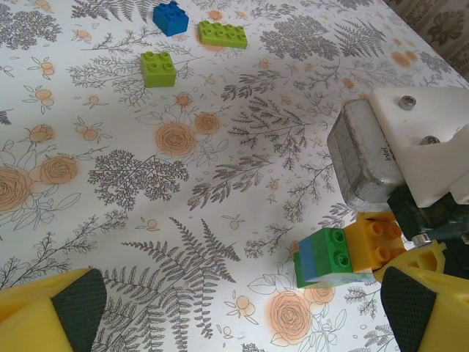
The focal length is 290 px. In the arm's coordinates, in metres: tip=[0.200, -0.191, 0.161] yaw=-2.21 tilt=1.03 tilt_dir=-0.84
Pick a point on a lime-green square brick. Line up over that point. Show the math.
Lime-green square brick: pixel (159, 68)
Where the gripper would land: (180, 320)
Error right in the picture ≈ -0.050 m
Error up in the picture ≈ 0.235 m
Picture right, in the arm's axes = (cos(yaw), sin(yaw)) = (cos(-2.21), sin(-2.21)) = (-0.597, -0.803)
Picture up, in the arm's axes = (-sin(yaw), cos(yaw)) = (0.803, -0.597)
Move = error right × picture right + error up × picture up = -0.050 × (-0.597, -0.803) + 0.235 × (0.803, -0.597) = (0.219, -0.100) m
Goal = tip + move = (0.200, -0.191) + (0.219, -0.100) = (0.419, -0.291) m
Length of the move = √(0.219² + (-0.100)²) = 0.241 m
Already lined up (within 0.02 m)? 0.241 ≥ 0.02, so no
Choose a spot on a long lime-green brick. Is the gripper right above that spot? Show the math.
Long lime-green brick: pixel (223, 33)
Where the gripper would land: (180, 320)
Error right in the picture ≈ 0.018 m
Error up in the picture ≈ 0.334 m
Picture right, in the arm's axes = (cos(yaw), sin(yaw)) = (cos(-2.21), sin(-2.21)) = (-0.597, -0.803)
Picture up, in the arm's axes = (-sin(yaw), cos(yaw)) = (0.803, -0.597)
Move = error right × picture right + error up × picture up = 0.018 × (-0.597, -0.803) + 0.334 × (0.803, -0.597) = (0.257, -0.214) m
Goal = tip + move = (0.200, -0.191) + (0.257, -0.214) = (0.457, -0.405) m
Length of the move = √(0.257² + (-0.214)²) = 0.334 m
Lined up (within 0.02 m)? 0.334 ≥ 0.02, so no
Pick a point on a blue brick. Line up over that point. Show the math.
Blue brick: pixel (170, 17)
Where the gripper would land: (180, 320)
Error right in the picture ≈ -0.049 m
Error up in the picture ≈ 0.321 m
Picture right, in the arm's axes = (cos(yaw), sin(yaw)) = (cos(-2.21), sin(-2.21)) = (-0.597, -0.803)
Picture up, in the arm's axes = (-sin(yaw), cos(yaw)) = (0.803, -0.597)
Move = error right × picture right + error up × picture up = -0.049 × (-0.597, -0.803) + 0.321 × (0.803, -0.597) = (0.287, -0.152) m
Goal = tip + move = (0.200, -0.191) + (0.287, -0.152) = (0.487, -0.343) m
Length of the move = √(0.287² + (-0.152)²) = 0.325 m
Already lined up (within 0.02 m)? 0.325 ≥ 0.02, so no
